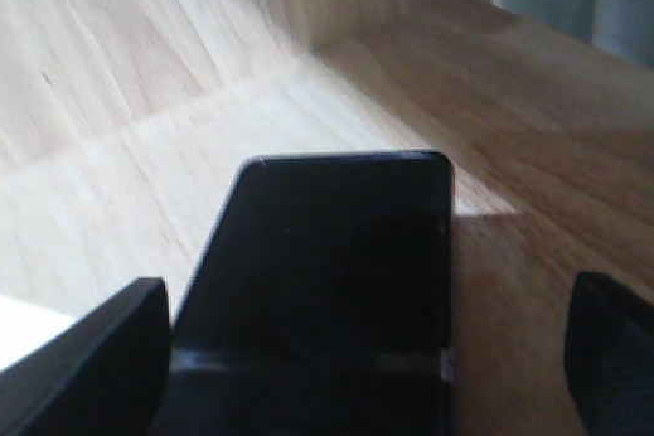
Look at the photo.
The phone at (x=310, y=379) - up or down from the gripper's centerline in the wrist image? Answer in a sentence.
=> For pointing at the phone at (x=310, y=379), the required shift in the wrist image is down.
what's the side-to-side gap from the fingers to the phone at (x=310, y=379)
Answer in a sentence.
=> The side-to-side move that centers the gripper on the phone at (x=310, y=379) is 15mm left.
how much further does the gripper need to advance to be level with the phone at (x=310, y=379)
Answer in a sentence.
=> The axial distance from the jaws to the phone at (x=310, y=379) is 22mm.
